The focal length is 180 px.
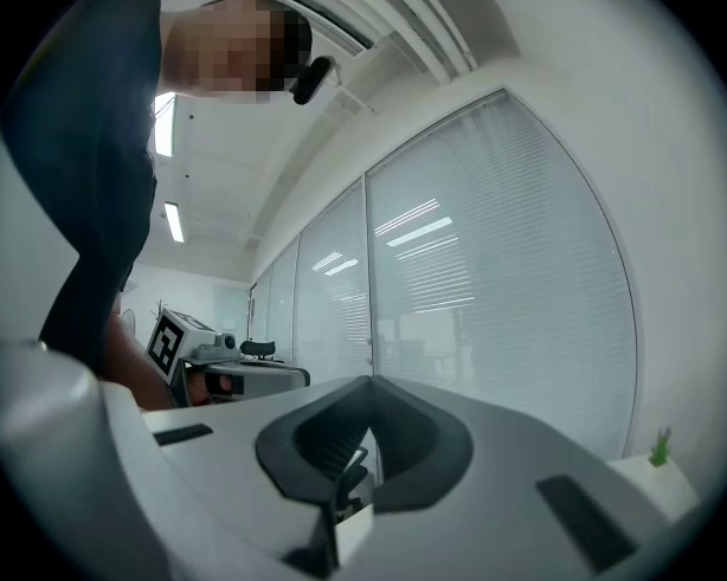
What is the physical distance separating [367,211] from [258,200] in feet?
8.507

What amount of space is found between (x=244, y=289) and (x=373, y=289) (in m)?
3.942

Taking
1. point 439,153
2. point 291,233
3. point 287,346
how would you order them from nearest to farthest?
point 439,153, point 287,346, point 291,233

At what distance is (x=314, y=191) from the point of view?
1877mm

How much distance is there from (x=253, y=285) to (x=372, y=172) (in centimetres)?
359.9

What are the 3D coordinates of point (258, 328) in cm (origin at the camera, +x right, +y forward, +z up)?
(-190.2, 297.1, -69.1)

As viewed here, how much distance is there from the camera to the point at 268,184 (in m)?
2.384

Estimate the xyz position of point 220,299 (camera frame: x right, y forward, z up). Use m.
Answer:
(-3.154, 3.381, -0.222)

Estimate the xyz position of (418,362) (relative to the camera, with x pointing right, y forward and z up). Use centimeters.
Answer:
(25.0, 76.5, -33.1)

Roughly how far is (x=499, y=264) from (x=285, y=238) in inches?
96.86

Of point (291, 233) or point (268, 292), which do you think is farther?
point (268, 292)

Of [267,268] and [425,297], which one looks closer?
[425,297]

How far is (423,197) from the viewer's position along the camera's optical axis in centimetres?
85.3

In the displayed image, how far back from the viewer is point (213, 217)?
272.6 centimetres

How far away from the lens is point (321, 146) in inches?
77.31

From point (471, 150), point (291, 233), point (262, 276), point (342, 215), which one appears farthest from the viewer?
point (262, 276)

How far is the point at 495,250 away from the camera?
579 mm

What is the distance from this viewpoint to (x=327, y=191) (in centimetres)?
161.9

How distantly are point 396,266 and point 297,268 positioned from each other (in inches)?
53.08

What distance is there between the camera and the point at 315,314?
1475mm

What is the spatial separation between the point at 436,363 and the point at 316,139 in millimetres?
2699

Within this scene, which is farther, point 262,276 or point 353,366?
point 262,276

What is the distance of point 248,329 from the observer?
11.853 feet
